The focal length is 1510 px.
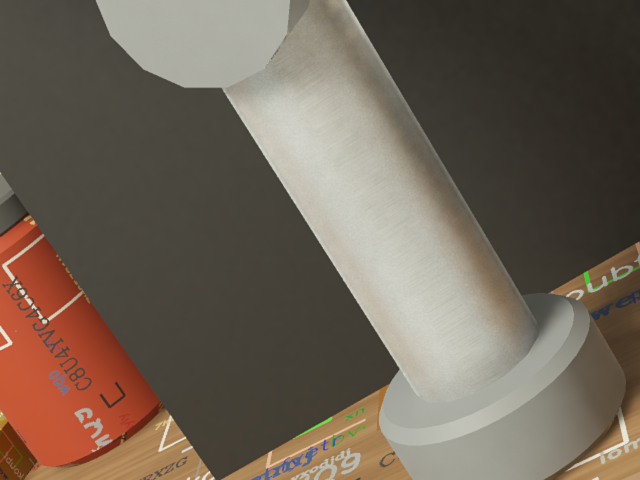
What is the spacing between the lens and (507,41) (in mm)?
595

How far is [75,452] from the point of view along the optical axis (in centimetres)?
74.5

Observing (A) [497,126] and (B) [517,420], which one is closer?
(B) [517,420]

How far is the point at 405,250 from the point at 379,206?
0.057ft

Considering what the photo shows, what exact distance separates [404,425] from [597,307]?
11.9 cm

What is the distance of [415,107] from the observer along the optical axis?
60.2cm

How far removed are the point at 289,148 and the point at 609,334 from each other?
0.161m

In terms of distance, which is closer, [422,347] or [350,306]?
[422,347]

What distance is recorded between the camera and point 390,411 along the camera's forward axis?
0.529 meters

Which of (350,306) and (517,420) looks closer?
(517,420)

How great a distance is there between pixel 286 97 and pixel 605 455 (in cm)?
15.8

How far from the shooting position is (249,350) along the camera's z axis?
630mm

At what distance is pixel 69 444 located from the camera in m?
0.743

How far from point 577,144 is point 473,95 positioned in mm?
48

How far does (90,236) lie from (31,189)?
0.030m

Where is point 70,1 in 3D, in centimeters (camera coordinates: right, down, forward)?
(-9.6, -9.2, 58.1)

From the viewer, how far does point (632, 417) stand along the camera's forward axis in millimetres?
509

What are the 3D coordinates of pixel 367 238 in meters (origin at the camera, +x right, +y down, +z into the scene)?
(0.015, 0.000, 0.489)

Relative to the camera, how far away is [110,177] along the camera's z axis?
0.604 metres

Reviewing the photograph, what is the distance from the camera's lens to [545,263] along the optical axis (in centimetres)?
62.5

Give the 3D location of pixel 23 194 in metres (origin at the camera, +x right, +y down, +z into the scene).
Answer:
(-0.118, -0.018, 0.604)
